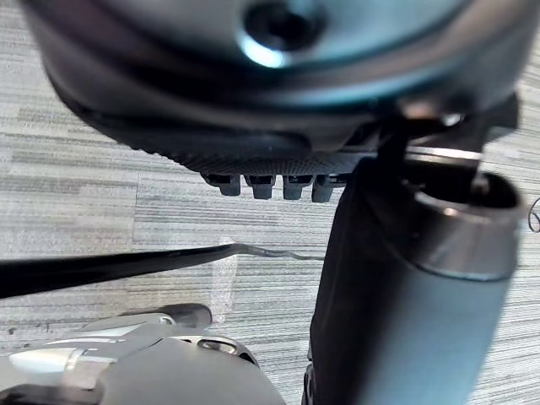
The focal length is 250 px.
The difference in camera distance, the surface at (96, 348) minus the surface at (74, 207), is -291mm.
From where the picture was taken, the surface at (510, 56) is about 44mm away.
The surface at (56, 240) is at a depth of 508mm.
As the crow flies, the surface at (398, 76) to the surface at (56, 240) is 668mm.
